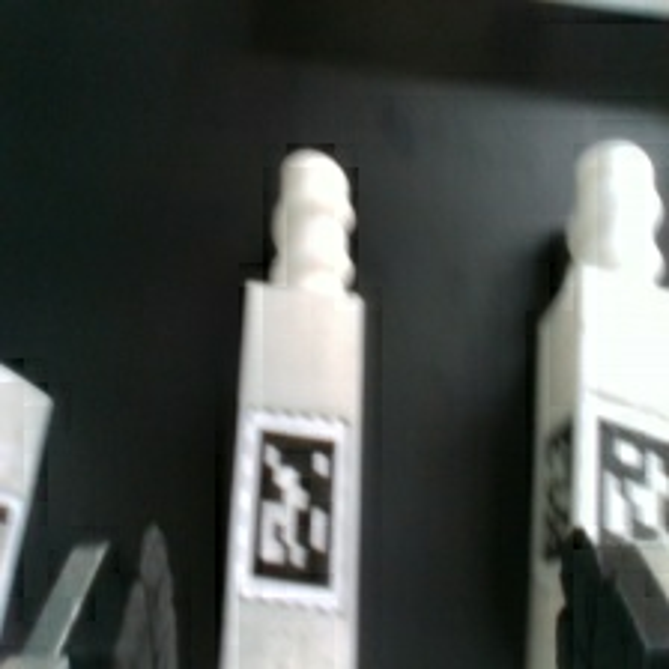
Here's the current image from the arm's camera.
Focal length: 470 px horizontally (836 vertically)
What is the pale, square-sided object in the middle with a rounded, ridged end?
A table leg

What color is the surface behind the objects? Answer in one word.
Black

Which is nearer to the camera, would you say: the tagged leg at (x=300, y=422) or the spot at pixel (x=106, y=419)?
tagged leg at (x=300, y=422)

nearer the camera? the spot at pixel (x=646, y=512) or the spot at pixel (x=506, y=449)
spot at pixel (x=646, y=512)

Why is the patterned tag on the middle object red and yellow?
The tag on the middle object is not red and yellow; it is black and white.

How far back from the lens is the spot at pixel (x=437, y=530) (millimetres)? Leave out the unit.
143

